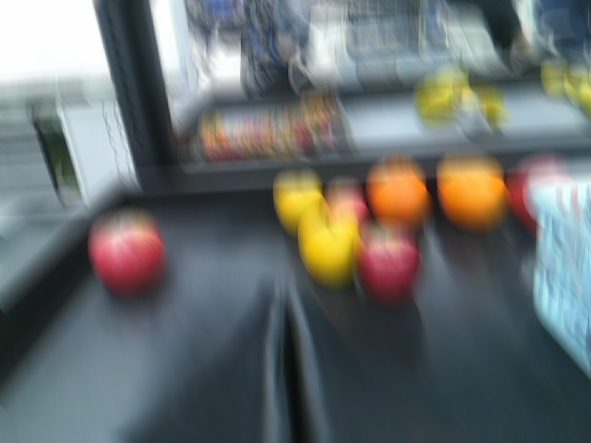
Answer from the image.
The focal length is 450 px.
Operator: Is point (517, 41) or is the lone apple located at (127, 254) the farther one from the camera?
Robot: point (517, 41)
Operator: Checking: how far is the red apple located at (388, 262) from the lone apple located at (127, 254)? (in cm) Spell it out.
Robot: thirty-three centimetres
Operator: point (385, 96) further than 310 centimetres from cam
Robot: no
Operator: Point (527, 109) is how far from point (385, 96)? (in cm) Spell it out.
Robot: forty-four centimetres
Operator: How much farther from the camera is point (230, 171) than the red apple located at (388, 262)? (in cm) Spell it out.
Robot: thirty-nine centimetres
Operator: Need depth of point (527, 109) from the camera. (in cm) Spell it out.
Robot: one hundred twenty-seven centimetres
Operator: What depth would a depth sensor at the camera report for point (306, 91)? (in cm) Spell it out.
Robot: one hundred fifty-five centimetres
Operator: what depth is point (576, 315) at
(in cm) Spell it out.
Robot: forty-two centimetres
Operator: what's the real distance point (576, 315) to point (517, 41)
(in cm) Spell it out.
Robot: two hundred forty-seven centimetres
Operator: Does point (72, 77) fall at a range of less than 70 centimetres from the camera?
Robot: no
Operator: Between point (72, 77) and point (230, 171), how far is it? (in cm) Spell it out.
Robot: ninety-three centimetres
